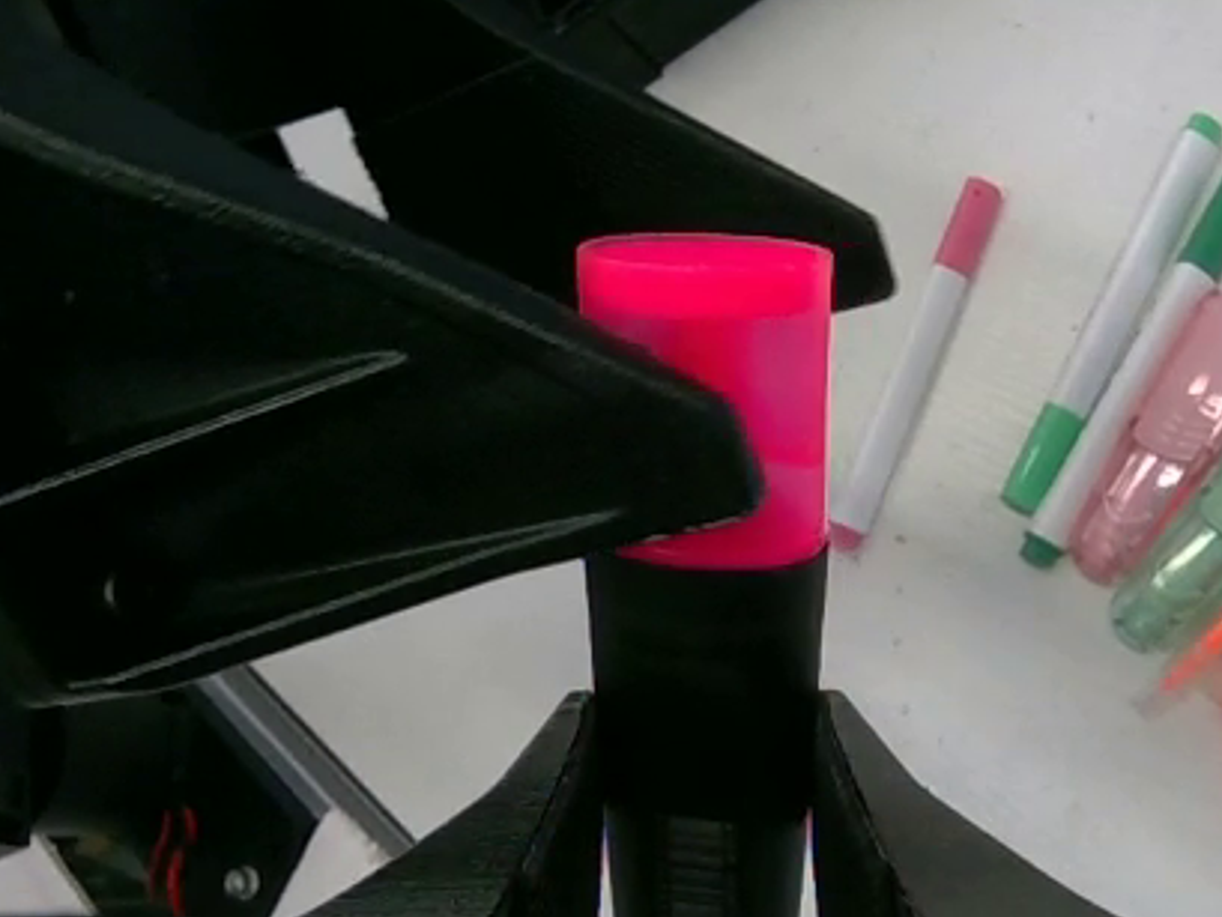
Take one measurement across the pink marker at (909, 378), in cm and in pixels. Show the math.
Actual span ~ 12.2 cm
Endpoints: (841, 548), (990, 183)
Span in pixels = sqrt((990 - 841)**2 + (548 - 183)**2) = 394 px
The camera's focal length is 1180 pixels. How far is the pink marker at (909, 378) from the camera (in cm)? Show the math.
Distance from the camera = focal length * actual span / span in pixels = 1180 * 12.2 / 394 = 36.5 cm
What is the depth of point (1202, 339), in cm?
31.4
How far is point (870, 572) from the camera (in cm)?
36.2
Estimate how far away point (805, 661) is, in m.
0.132
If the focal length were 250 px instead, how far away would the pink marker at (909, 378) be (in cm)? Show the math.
Distance from the camera = focal length * actual span / span in pixels = 250 * 12.2 / 394 = 7.7 cm
